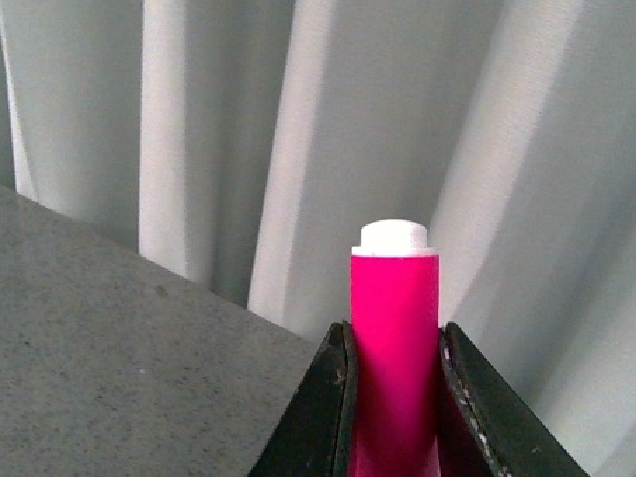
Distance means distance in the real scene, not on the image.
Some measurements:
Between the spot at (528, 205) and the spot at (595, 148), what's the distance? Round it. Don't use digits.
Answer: Five centimetres.
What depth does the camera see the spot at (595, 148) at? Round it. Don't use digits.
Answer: Thirty-one centimetres.
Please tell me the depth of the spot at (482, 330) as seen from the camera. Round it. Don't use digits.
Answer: Thirty-nine centimetres.
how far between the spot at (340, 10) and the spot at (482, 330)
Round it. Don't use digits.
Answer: Twenty-three centimetres.
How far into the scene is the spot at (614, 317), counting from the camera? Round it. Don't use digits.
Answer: Thirty-six centimetres.
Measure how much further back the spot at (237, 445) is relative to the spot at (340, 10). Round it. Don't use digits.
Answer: Six centimetres.
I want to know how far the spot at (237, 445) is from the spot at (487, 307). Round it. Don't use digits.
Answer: Nineteen centimetres.
